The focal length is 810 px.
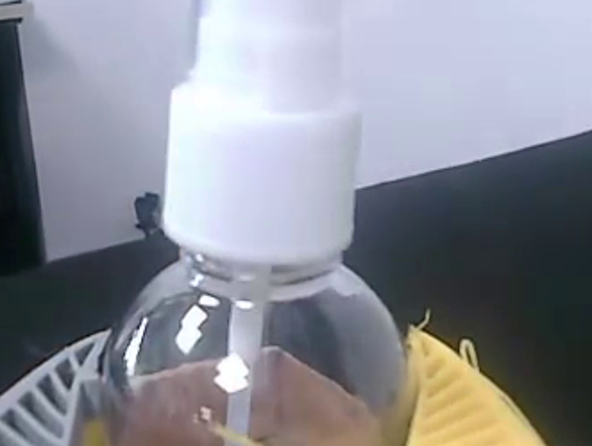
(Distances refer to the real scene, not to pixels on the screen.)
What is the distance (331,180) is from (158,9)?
1649mm

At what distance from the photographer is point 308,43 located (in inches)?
3.77

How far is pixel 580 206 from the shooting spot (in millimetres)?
623

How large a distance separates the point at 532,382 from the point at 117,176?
1.54m

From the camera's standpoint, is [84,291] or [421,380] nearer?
[421,380]

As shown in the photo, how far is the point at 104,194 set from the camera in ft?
6.14

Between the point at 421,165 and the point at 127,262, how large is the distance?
0.64m

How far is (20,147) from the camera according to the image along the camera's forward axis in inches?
68.39

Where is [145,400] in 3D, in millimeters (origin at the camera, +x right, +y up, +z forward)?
(-19, -23, 103)

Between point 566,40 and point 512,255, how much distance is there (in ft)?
1.30

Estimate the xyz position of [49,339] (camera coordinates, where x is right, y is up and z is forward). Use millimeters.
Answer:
(-132, -62, 428)

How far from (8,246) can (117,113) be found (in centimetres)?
39.9

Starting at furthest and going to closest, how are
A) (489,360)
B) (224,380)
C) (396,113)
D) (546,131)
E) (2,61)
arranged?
(2,61), (396,113), (546,131), (489,360), (224,380)

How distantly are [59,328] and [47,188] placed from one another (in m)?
1.48

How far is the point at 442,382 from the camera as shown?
110 mm

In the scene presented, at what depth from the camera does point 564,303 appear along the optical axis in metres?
0.49

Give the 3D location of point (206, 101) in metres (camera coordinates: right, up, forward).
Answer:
(-0.011, 0.015, 0.098)

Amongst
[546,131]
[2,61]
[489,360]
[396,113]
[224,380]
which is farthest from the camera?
[2,61]

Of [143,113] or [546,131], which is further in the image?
[143,113]

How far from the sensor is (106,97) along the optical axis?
1.79 metres

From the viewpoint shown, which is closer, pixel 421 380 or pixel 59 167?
pixel 421 380

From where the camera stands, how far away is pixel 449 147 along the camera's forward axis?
1.03 metres

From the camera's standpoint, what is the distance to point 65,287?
18.97 inches
